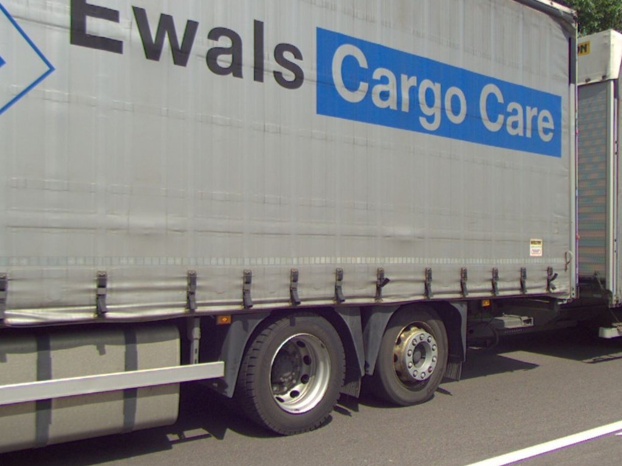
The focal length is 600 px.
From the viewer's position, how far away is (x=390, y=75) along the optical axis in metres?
5.25

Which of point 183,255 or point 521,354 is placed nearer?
point 183,255

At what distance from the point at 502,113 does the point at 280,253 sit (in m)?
3.03

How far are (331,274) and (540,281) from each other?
2.96m

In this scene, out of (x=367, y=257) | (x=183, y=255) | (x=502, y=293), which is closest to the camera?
(x=183, y=255)

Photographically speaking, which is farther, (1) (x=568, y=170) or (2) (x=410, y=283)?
(1) (x=568, y=170)

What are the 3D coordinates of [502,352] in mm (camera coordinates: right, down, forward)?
(2444, 1477, 7835)

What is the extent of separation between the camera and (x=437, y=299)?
5.68m

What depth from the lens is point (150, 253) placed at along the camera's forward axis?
3887 mm

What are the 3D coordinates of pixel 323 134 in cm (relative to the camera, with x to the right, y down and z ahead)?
(9, -74, 468)

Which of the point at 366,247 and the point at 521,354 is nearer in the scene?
the point at 366,247

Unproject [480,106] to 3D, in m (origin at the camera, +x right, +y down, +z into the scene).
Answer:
(1.65, -1.20, 6.00)

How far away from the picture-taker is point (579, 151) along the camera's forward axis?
7.14m

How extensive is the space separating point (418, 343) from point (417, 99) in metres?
2.12

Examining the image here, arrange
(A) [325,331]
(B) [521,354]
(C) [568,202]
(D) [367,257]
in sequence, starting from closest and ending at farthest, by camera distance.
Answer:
1. (A) [325,331]
2. (D) [367,257]
3. (C) [568,202]
4. (B) [521,354]

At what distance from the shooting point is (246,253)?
4429 mm

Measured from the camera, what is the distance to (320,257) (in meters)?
4.85

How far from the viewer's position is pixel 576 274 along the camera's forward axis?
277 inches

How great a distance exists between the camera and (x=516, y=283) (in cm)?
636

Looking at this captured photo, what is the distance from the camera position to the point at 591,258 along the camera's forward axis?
7.27 m

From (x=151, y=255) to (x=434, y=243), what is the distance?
8.81 ft

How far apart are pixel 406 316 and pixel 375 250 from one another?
716 millimetres

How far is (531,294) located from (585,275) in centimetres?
65
